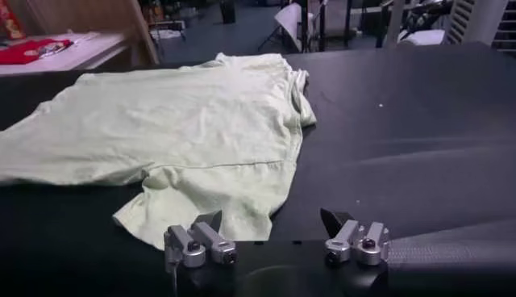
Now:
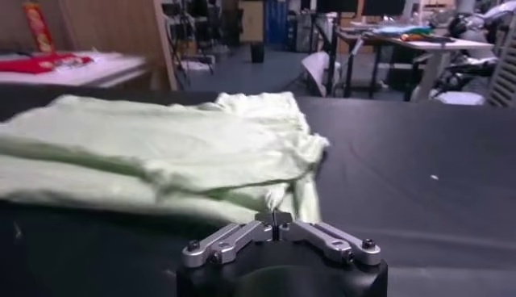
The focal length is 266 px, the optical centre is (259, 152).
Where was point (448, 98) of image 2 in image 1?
[417, 37]
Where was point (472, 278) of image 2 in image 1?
[395, 159]
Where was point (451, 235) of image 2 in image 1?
[386, 139]
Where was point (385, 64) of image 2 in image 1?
[358, 9]
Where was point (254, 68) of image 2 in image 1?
[227, 29]
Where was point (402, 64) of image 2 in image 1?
[374, 7]
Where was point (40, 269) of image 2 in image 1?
[123, 195]
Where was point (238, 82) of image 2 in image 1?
[213, 47]
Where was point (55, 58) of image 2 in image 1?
[36, 45]
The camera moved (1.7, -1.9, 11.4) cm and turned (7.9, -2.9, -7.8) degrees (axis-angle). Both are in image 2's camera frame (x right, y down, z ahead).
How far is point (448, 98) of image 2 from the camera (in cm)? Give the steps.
In image 1: (417, 37)
Lens distortion: small
With the camera's turn undone = (417, 37) rotated by (-7.9, 2.9, 7.8) degrees = (440, 98)
Shift in x = 440 − 448 = -8 px, too small to triangulate
Depth ≈ 225.6 cm
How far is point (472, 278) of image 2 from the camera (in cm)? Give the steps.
In image 1: (395, 159)
Lens distortion: small
With the camera's turn undone = (395, 159) rotated by (-7.9, 2.9, 7.8) degrees = (410, 217)
Shift in x = 410 − 472 = -62 px
Pixels from centre = 410 − 259 = 151 px
Depth = (focal length × move right − pixels from centre × move ahead) / shift = (266 × 1.7 − 151 × 11.4) / (-62) = (452.2 − 1721.4) / (-62) = -1269.2 / (-62) = 20.5 cm
